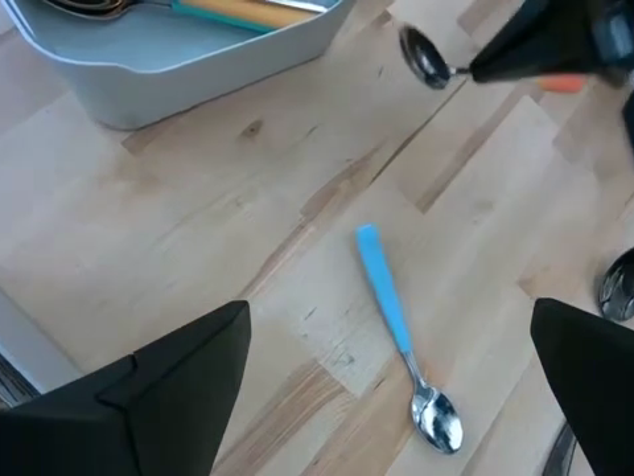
<question>Would cropping away the left half of the photo leave the part of the white bin at (x=172, y=77) in it?</question>
<answer>no</answer>
<question>Which half of a mirrored copy of this photo contains the blue-handled spoon at (x=436, y=421), right or left?</question>
<answer>left</answer>
